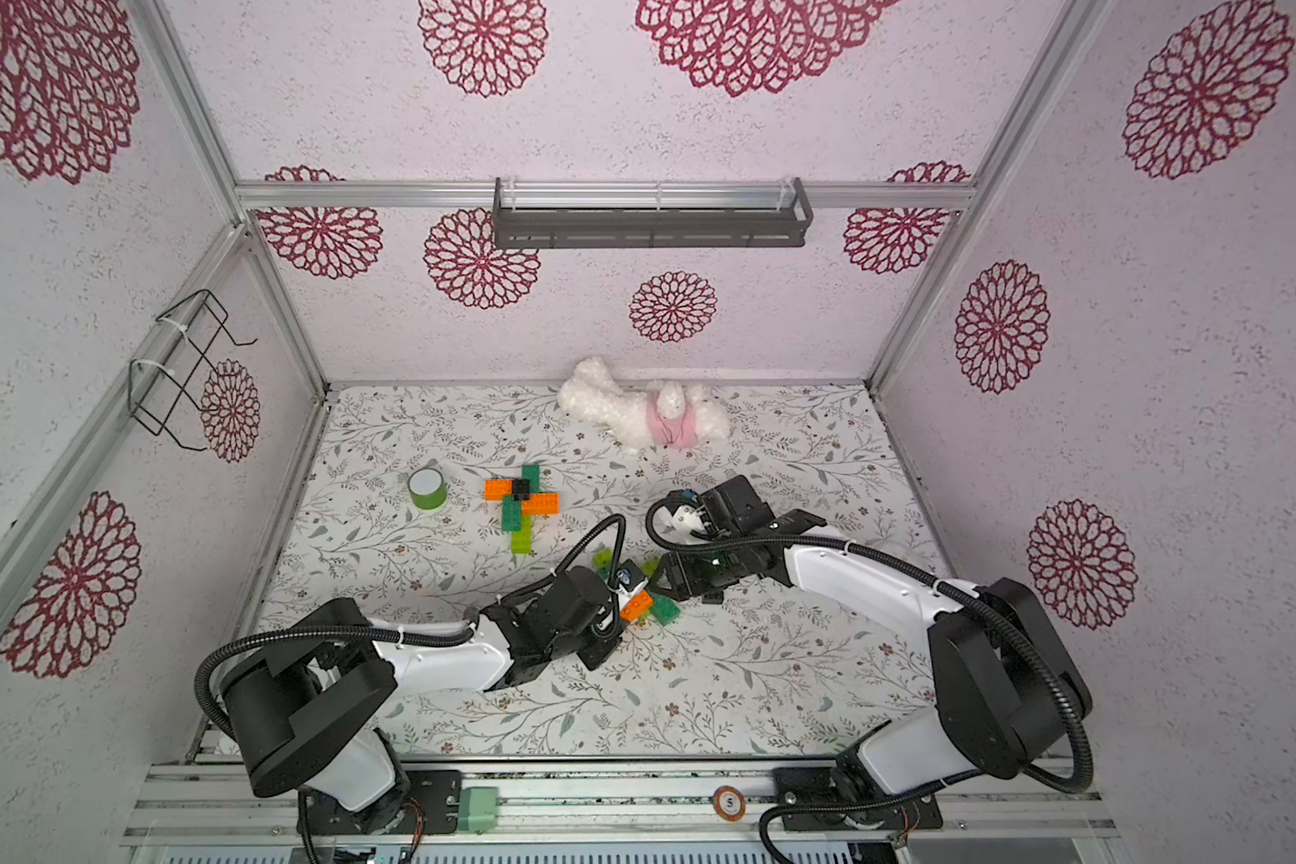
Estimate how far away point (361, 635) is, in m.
0.491
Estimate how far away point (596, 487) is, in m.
1.077
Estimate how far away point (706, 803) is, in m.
0.768
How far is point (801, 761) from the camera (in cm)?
79.4
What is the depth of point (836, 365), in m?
1.254
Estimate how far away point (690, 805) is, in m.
0.764
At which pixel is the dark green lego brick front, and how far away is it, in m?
(510, 505), 1.009 m
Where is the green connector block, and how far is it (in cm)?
(477, 803), 73.7 cm
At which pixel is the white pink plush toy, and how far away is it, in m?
(670, 414), 1.017 m
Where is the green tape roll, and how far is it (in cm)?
(428, 490), 100.4 cm
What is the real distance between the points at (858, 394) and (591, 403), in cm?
58.3
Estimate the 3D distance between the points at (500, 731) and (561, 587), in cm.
28.8
